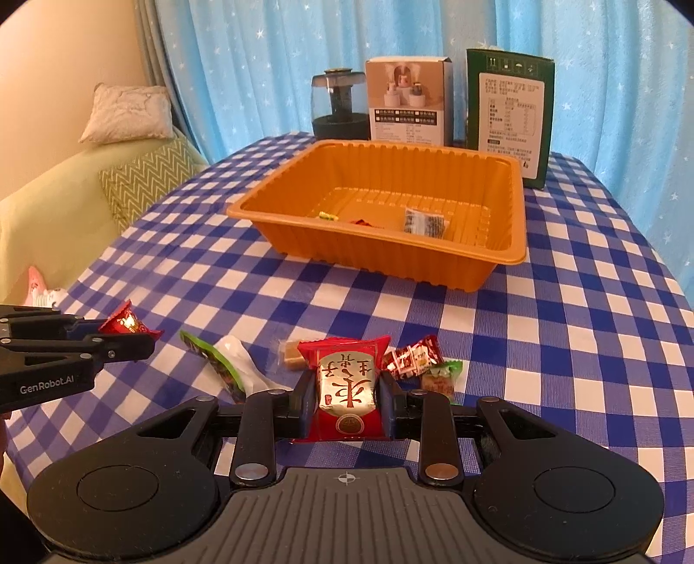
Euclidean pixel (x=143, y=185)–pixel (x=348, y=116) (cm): 92.5
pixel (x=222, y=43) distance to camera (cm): 90.1
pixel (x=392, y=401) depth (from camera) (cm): 10.1
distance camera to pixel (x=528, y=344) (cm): 22.5
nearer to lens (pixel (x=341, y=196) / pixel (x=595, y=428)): pixel (x=595, y=428)
